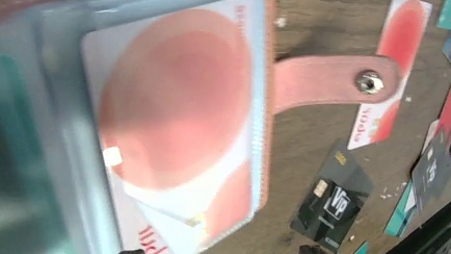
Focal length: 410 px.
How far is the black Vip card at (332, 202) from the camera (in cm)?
24.4
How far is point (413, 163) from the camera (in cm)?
33.1
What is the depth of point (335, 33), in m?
0.177
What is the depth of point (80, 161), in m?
0.099
